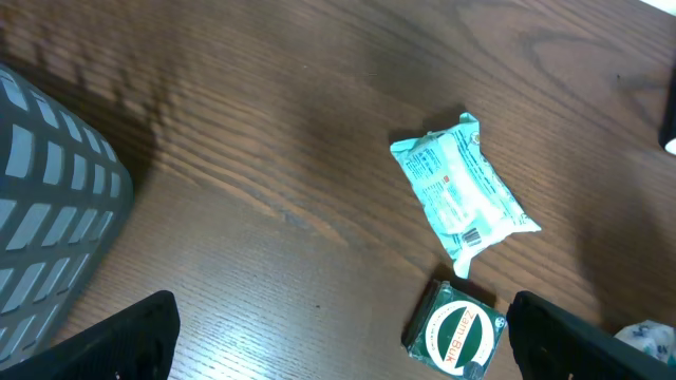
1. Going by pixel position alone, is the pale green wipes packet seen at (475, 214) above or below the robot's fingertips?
above
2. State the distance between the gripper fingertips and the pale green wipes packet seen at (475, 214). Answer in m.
0.207 m
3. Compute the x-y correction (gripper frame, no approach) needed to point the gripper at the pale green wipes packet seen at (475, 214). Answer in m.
0.107 m to the right, then 0.065 m down
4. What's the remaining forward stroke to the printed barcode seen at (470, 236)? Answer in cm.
15.8 cm
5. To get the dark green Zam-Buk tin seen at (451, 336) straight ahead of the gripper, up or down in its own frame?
down
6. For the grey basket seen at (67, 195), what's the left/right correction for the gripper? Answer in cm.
14.4 cm to the left
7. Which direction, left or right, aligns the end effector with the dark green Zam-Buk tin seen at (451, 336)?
right
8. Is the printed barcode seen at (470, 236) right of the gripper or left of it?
right
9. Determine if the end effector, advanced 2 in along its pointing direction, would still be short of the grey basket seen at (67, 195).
yes
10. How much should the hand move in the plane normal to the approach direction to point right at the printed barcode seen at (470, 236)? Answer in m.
0.104 m to the right, then 0.081 m down
